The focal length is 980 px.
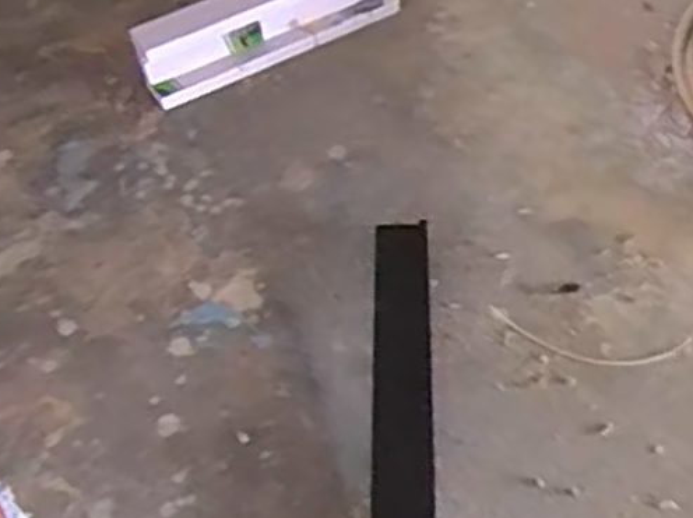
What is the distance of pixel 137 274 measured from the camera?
0.85 meters

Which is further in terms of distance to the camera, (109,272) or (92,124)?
(92,124)

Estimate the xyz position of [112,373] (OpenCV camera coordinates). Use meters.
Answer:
(-0.181, 0.089, 0.803)

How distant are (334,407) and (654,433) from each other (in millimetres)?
239

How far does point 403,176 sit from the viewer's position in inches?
34.92

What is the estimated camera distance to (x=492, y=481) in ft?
2.27

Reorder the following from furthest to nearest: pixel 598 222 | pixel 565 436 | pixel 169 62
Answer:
pixel 169 62, pixel 598 222, pixel 565 436

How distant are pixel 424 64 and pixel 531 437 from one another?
1.394ft

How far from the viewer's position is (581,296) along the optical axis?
0.78 metres

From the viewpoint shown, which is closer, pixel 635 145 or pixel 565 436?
pixel 565 436

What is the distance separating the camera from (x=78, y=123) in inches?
39.07

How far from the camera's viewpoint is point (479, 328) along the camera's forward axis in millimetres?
774

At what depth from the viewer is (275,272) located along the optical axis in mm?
835

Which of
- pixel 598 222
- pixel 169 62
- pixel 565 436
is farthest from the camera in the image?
pixel 169 62

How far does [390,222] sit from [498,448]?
0.23 meters

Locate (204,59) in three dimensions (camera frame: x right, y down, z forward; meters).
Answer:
(-0.137, -0.196, 0.972)

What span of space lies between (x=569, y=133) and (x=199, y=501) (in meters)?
0.46

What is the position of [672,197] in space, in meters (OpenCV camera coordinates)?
(0.285, -0.053, 0.827)

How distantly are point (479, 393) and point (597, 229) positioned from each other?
189 mm

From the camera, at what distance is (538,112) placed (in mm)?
925

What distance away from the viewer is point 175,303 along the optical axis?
82.7 centimetres

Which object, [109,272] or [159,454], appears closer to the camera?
[159,454]

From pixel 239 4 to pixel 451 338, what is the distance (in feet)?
1.34
